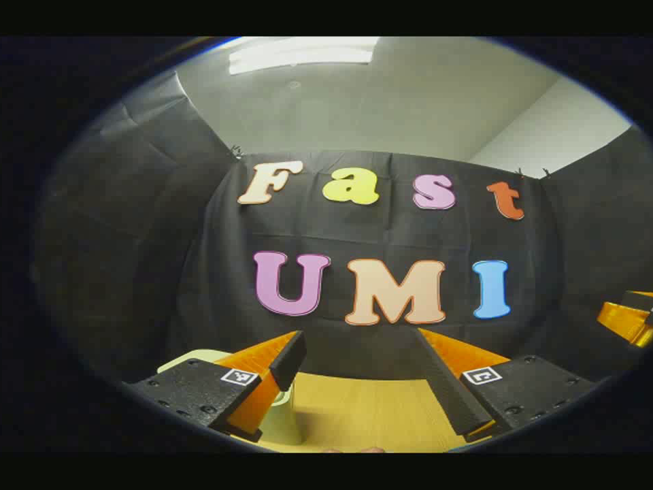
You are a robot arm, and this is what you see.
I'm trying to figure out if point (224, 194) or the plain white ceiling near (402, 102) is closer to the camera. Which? point (224, 194)
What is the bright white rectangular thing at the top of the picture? A ceiling light
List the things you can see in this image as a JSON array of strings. ["gripper fingers", "square markers", "colourful letters", "black backdrop", "wooden table", "pale green container", "ceiling", "ceiling light"]
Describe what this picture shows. A fisheye view past two black and orange gripper fingers shows a wooden table in front of a black cloth backdrop with colourful letters spelling "Fast UMI".
